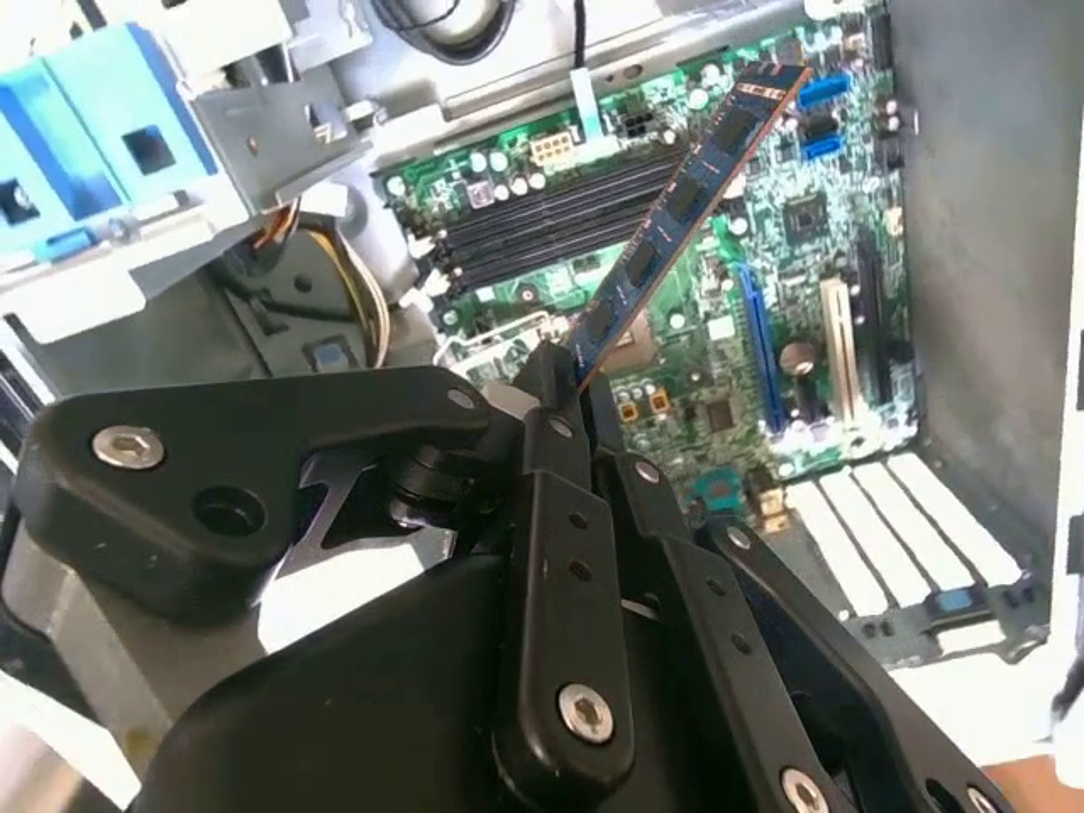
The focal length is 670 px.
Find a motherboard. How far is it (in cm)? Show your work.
Location: (763, 373)
Endpoints: (630, 90), (768, 529)
Span in the image = √((768 - 630)² + (529 - 90)²) = 460 px
Actual span ≈ 25.1 cm
Distance from the camera = focal length × actual span / span in the image = 670 × 25.1 / 460 = 36.6 cm
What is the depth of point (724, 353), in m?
0.375
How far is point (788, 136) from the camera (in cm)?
32.0
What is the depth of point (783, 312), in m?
0.363
